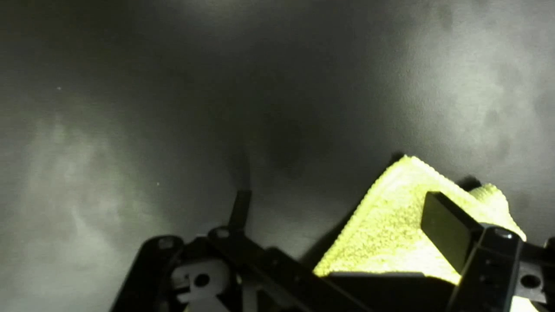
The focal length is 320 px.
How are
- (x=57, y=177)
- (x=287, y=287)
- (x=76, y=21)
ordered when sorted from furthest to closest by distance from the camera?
(x=57, y=177), (x=76, y=21), (x=287, y=287)

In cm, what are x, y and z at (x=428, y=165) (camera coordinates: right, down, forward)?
(8.0, 0.4, 17.0)

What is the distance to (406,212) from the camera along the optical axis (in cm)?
16.7

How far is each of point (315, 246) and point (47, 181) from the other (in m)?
0.150

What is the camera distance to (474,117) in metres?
0.163

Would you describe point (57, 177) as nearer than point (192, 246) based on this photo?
No

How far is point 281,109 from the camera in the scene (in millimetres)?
161

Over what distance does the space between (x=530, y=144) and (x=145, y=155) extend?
20.2cm

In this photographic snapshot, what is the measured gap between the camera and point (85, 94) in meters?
0.158

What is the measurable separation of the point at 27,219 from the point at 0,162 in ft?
0.110

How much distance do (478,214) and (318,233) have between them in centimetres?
8.3

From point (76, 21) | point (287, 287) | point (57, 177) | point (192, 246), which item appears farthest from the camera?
point (57, 177)

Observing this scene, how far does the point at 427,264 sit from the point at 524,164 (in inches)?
2.94

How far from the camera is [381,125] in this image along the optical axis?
16.4cm

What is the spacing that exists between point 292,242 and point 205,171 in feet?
0.208

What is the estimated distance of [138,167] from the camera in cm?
17.0

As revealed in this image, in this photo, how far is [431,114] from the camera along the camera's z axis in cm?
16.2

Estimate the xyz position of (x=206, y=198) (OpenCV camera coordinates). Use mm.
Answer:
(-40, 22, 175)

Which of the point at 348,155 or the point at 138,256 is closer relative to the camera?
the point at 138,256

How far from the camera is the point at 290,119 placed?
6.41 inches

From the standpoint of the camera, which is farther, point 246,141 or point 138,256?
point 246,141

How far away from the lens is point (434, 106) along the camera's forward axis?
16.1 centimetres

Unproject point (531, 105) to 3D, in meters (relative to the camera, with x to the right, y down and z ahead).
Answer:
(0.128, -0.027, 0.161)
